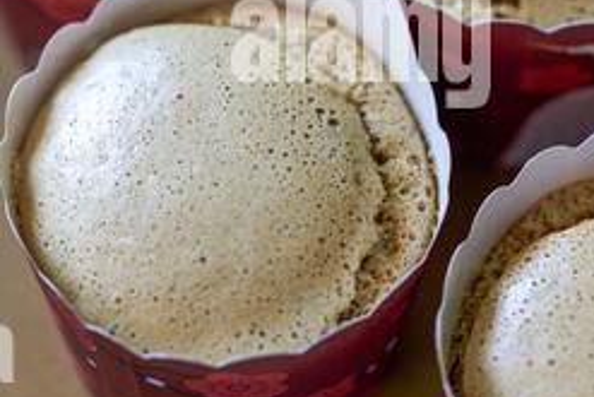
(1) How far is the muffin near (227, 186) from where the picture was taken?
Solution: 328 millimeters
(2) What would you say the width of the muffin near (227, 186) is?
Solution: 63 millimeters
